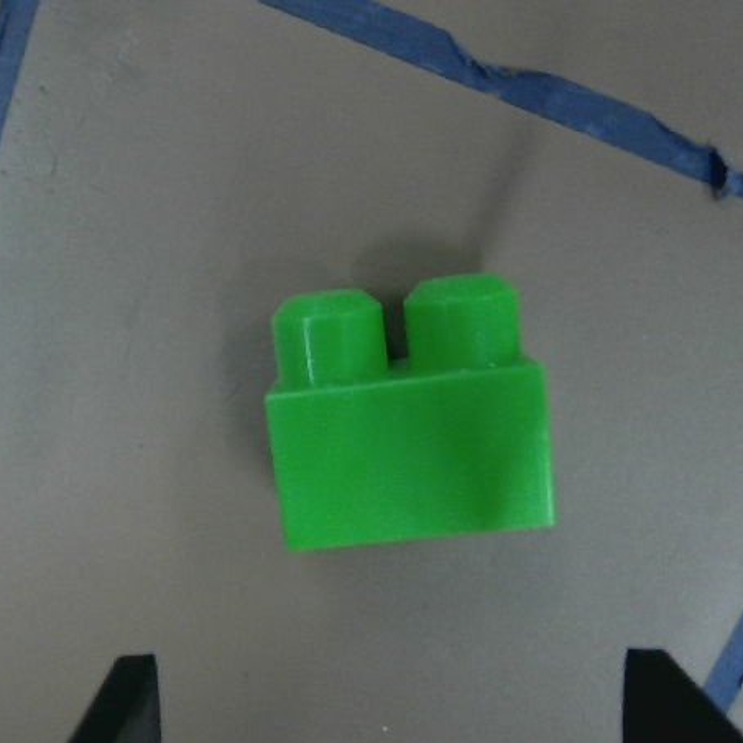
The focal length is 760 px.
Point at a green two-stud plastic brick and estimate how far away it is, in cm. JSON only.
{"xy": [423, 444], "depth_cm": 16.8}
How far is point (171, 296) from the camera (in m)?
0.197
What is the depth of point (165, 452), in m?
0.205
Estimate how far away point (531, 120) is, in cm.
18.4
